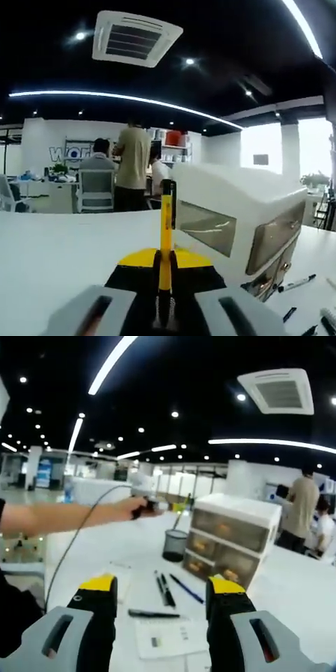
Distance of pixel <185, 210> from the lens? 0.21 m.
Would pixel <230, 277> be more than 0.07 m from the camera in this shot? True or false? True.
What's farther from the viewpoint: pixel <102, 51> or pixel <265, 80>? Pixel <265, 80>.
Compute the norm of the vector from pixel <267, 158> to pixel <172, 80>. 3.52 m.
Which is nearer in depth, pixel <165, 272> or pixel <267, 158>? Pixel <165, 272>.
